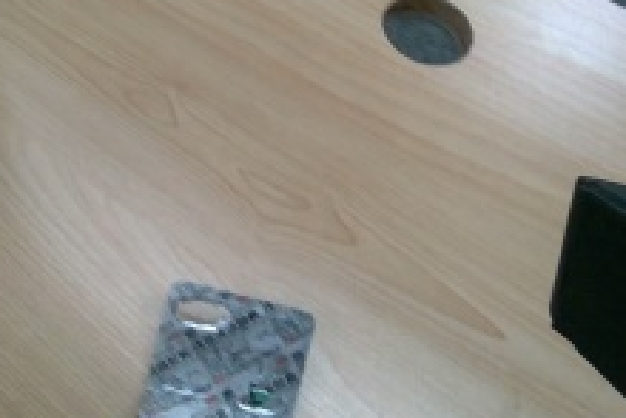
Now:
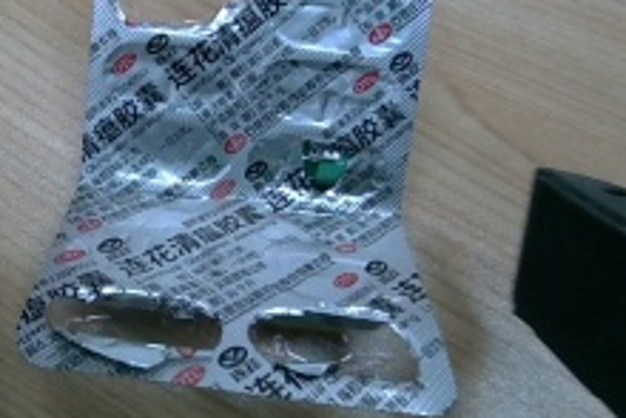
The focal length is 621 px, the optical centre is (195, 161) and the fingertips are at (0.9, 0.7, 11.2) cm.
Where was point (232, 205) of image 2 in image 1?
[214, 408]
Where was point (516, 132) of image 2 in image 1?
[357, 383]
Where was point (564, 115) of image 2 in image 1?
[383, 377]
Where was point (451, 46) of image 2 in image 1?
[335, 334]
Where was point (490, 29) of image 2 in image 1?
[358, 327]
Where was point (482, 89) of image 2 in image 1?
[346, 360]
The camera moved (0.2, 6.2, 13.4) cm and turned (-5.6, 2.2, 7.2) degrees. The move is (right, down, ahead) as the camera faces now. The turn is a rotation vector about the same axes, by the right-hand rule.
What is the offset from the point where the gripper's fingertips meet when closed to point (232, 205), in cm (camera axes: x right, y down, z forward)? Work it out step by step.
In image 1: (214, 408)
Lens distortion: small
Without the rotation = (214, 408) rotated by (5.6, -2.2, -7.2) degrees = (216, 337)
Parallax in y = 337 - 205 = 132 px
Pixels from centre = 337 - 161 = 176 px
Depth = (focal length × move down - pixels from centre × move ahead) / parallax = (621 × 6.2 - 176 × 13.4) / 132 = (3850.2 - 2358.4) / 132 = 1491.8 / 132 = 11.3 cm
Right of the camera = (x - centre x) × depth / focal length = (232 - 195) × 11.3 / 621 = 0.7 cm
Down from the camera = (y - centre y) × depth / focal length = (205 - 161) × 11.3 / 621 = 0.8 cm
Offset = (right, down, depth) - fingertips = (0.7, 0.8, 11.3) - (0.9, 0.7, 11.2) = (-0.2, 0.1, 0.1) cm
Between the fingers? yes
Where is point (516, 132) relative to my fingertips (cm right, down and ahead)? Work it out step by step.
In image 1: (357, 383)
Lens distortion: small
Without the rotation = (357, 383) rotated by (5.6, -2.2, -7.2) degrees = (349, 296)
Parallax in x = 349 - 516 = -167 px
Pixels from centre = 349 - 195 = 154 px
Depth = (focal length × move right - pixels from centre × move ahead) / parallax = (621 × 0.2 - 154 × 13.4) / (-167) = (124.2 - 2063.6) / (-167) = -1939.4 / (-167) = 11.6 cm
Right of the camera = (x - centre x) × depth / focal length = (516 - 195) × 11.6 / 621 = 6.0 cm
Down from the camera = (y - centre y) × depth / focal length = (132 - 161) × 11.6 / 621 = -0.5 cm
Offset = (right, down, depth) - fingertips = (6.0, -0.5, 11.6) - (0.9, 0.7, 11.2) = (5.1, -1.2, 0.4) cm
Between the fingers? no
